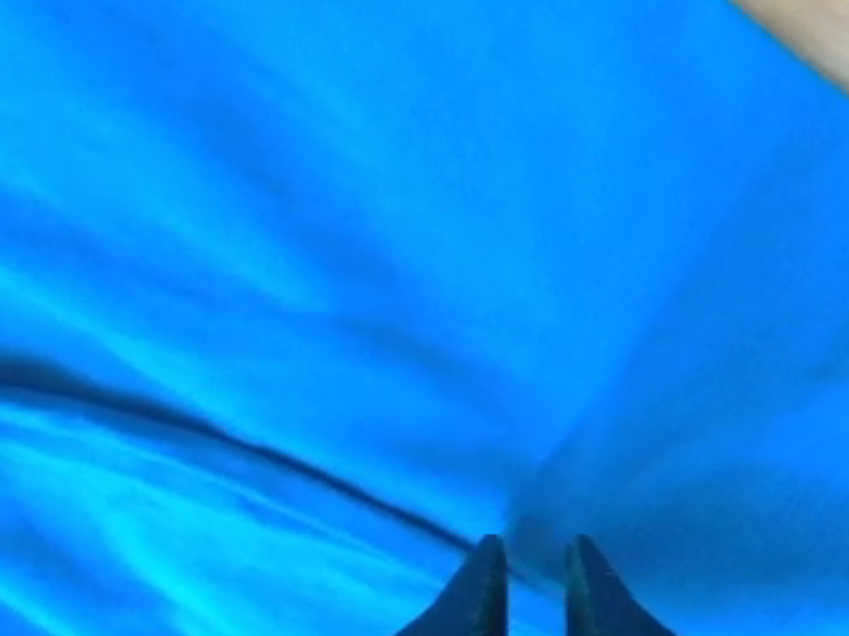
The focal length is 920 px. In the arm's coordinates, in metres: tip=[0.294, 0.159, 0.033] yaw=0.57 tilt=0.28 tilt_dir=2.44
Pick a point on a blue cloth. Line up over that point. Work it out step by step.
Blue cloth: at (277, 237)
Going straight down, the gripper lands at: (543, 513)
Error right in the image ≈ -0.038 m
Error up in the image ≈ 0.050 m
Image right, in the arm's axes = (cos(yaw), sin(yaw)) = (cos(0.57), sin(0.57)) = (0.842, 0.540)
Image up, in the arm's axes = (-sin(yaw), cos(yaw)) = (-0.540, 0.842)
Move = error right * image right + error up * image up = -0.038 * (0.842, 0.540) + 0.050 * (-0.540, 0.842) = (-0.059, 0.022) m
New position = tip + move = (0.294, 0.159) + (-0.059, 0.022) = (0.235, 0.181) m
Length of the move = sqrt((-0.059)^2 + 0.022^2) = 0.063 m
Lined up before moving (within 0.02 m)? 0.063 >= 0.02, so no
